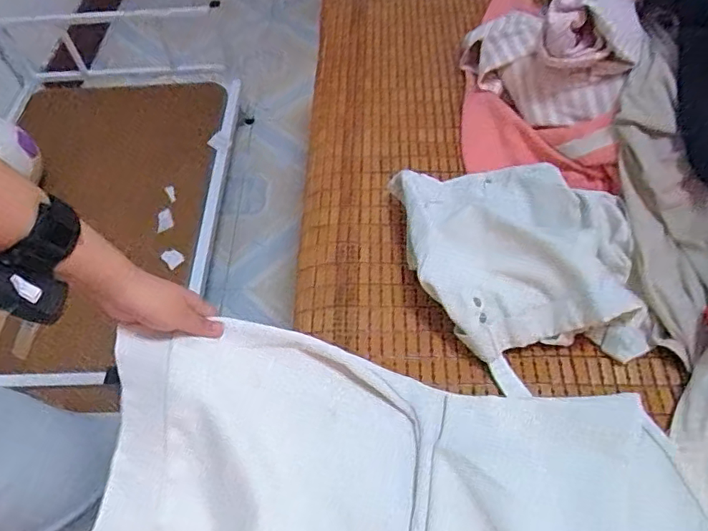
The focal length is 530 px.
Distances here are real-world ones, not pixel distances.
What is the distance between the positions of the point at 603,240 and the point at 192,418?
487 millimetres

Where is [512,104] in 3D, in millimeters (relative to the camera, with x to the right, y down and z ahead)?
(234, -237, 778)

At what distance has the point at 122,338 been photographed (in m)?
0.516

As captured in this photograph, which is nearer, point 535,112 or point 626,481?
point 626,481

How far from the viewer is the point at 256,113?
169.3 centimetres

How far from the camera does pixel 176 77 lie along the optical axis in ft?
4.998

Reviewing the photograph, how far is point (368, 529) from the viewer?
48.4 cm

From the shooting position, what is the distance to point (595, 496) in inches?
18.55

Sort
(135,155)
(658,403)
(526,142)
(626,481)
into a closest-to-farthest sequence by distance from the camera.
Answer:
(626,481) < (658,403) < (526,142) < (135,155)

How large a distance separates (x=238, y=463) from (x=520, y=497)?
0.261 meters

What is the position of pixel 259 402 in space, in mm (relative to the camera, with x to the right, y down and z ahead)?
(-94, 136, 526)

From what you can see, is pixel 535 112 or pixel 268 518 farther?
pixel 535 112

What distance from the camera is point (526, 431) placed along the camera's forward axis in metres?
0.511

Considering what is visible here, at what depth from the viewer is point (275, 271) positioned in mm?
1328

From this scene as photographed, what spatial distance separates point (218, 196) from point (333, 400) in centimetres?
96.3

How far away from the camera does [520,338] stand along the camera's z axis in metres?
0.576

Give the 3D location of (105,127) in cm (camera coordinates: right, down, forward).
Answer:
(-71.5, -39.7, 152.4)

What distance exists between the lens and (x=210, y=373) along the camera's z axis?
524 millimetres

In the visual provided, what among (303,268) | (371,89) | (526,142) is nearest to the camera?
(303,268)

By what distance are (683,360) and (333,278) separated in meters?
0.404

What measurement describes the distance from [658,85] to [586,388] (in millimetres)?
372

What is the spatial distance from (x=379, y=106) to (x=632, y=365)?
54.4 centimetres

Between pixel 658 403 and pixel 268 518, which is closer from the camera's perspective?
pixel 268 518
